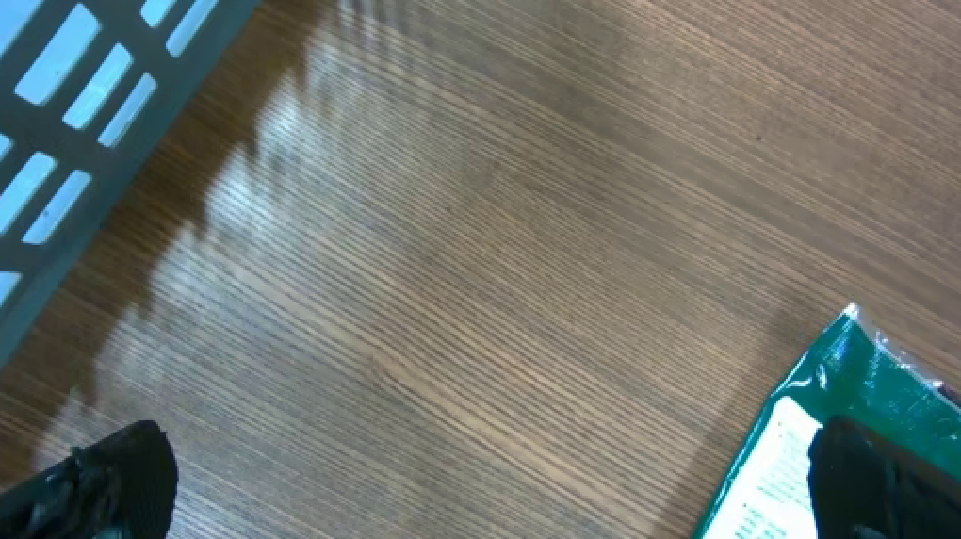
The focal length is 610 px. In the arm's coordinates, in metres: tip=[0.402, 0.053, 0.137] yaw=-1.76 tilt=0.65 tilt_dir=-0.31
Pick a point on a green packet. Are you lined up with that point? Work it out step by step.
Green packet: pixel (858, 379)
Spot straight below the gripper: (453, 393)
Error right in the image ≈ 0.166 m
Error up in the image ≈ 0.007 m
Image right, in the arm's axes = (cos(yaw), sin(yaw)) = (cos(-1.76), sin(-1.76)) = (-0.188, -0.982)
Image up, in the arm's axes = (-sin(yaw), cos(yaw)) = (0.982, -0.188)
Move = error right × image right + error up × image up = 0.166 × (-0.188, -0.982) + 0.007 × (0.982, -0.188) = (-0.024, -0.164) m
Target = tip + move = (0.402, 0.053) + (-0.024, -0.164) = (0.378, -0.111) m
Distance to move = √((-0.024)² + (-0.164)²) = 0.166 m
Lined up (within 0.02 m)? 0.166 ≥ 0.02, so no
